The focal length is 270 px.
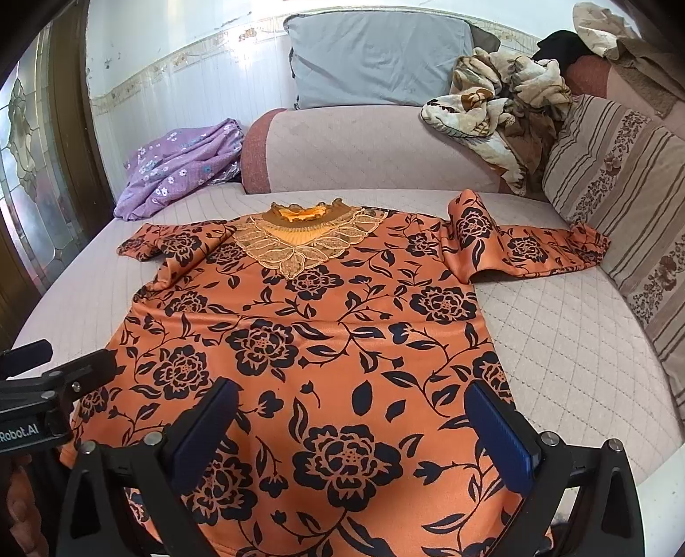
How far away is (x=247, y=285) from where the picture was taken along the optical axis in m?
0.362

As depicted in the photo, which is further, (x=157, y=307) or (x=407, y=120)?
(x=407, y=120)

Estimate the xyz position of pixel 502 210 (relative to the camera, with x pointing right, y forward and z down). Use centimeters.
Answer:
(36.9, 54.6, -16.4)

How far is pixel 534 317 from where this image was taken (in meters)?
0.284

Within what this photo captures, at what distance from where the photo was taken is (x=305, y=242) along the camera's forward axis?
44.1 centimetres

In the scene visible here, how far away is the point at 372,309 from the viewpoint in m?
0.313

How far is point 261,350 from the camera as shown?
0.264m

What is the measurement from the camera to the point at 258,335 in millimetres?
279

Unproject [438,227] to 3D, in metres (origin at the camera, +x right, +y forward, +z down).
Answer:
(0.168, 0.458, -0.093)

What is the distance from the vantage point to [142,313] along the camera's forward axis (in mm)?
311

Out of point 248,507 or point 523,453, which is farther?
point 248,507

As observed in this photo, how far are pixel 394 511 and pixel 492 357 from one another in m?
0.172

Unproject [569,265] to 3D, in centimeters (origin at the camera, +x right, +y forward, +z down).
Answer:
(38.8, 35.0, -3.1)

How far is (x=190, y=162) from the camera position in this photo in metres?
0.660

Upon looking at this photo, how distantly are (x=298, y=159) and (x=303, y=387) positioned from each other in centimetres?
60.2

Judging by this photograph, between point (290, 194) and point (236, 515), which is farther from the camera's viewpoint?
point (290, 194)

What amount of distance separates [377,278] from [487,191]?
51.7cm

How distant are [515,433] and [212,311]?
1.120 ft

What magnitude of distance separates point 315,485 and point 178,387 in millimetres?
167

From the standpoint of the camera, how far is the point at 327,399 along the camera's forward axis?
0.220 meters

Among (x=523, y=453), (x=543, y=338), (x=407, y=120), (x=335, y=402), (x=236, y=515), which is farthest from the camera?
(x=407, y=120)

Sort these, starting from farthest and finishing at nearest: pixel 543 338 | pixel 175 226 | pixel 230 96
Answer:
pixel 230 96 > pixel 175 226 > pixel 543 338

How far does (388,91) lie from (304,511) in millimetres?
912
